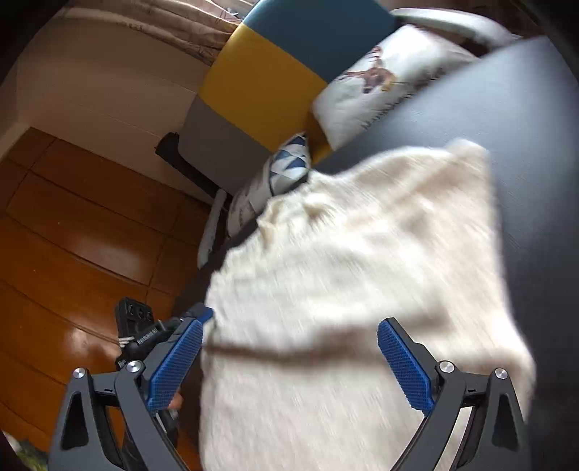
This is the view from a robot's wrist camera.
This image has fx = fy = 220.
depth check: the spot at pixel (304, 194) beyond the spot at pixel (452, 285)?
yes
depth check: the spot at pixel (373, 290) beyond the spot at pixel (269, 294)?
no
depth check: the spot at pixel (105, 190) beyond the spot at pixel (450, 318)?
yes
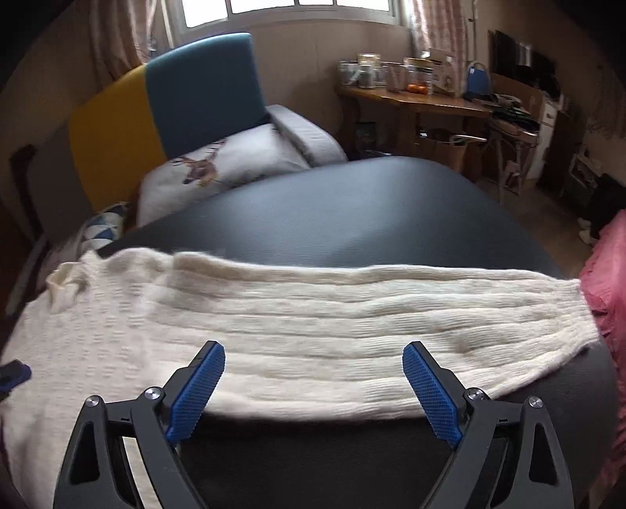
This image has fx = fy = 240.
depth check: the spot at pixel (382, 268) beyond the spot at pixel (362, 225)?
no
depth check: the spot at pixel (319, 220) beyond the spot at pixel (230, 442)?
yes
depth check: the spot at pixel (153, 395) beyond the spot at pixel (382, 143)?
no
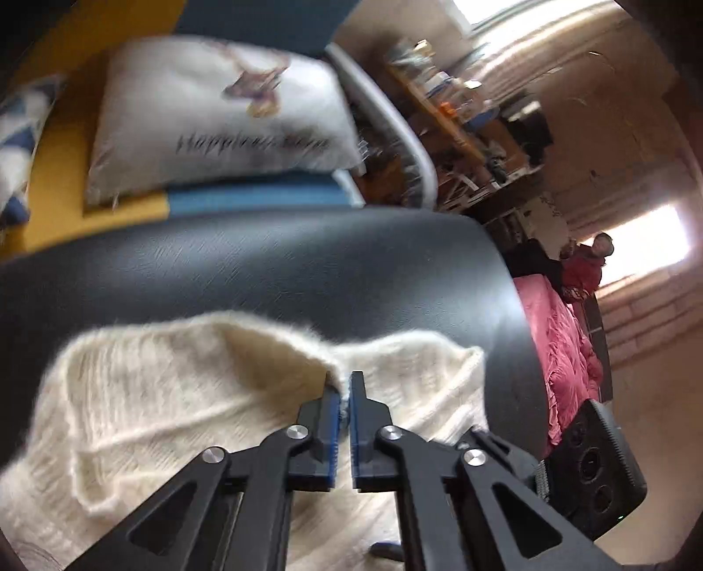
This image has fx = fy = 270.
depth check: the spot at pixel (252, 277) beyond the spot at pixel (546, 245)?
no
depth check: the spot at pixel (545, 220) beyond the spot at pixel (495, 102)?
yes
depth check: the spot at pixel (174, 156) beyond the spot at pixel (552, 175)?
no
